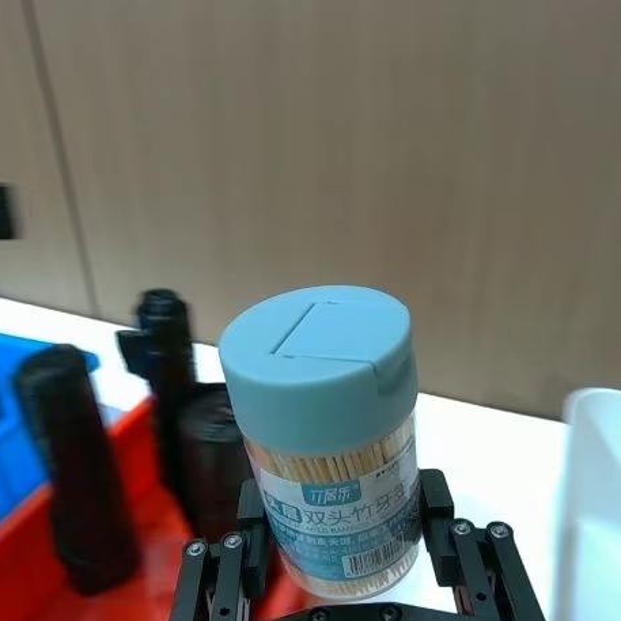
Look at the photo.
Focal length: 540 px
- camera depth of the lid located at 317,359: 112 millimetres
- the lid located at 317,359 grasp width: 41 millimetres
